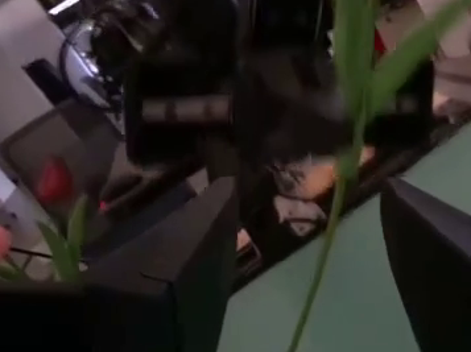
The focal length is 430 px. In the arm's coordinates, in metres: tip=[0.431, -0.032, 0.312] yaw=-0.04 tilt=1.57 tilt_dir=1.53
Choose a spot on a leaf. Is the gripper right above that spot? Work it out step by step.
Leaf: at (62, 261)
Spot straight below the gripper: below the image
Error right in the image ≈ -0.323 m
Error up in the image ≈ 0.266 m
Image right, in the arm's axes = (cos(yaw), sin(yaw)) = (cos(-0.04), sin(-0.04)) = (0.999, -0.040)
Image up, in the arm's axes = (-sin(yaw), cos(yaw)) = (0.040, 0.999)
Move = error right × image right + error up × image up = -0.323 × (0.999, -0.040) + 0.266 × (0.040, 0.999) = (-0.312, 0.279) m
Target = tip + move = (0.431, -0.032) + (-0.312, 0.279) = (0.119, 0.247) m
Distance to move = √((-0.312)² + 0.279²) = 0.419 m
Lined up (within 0.02 m)? 0.419 ≥ 0.02, so no
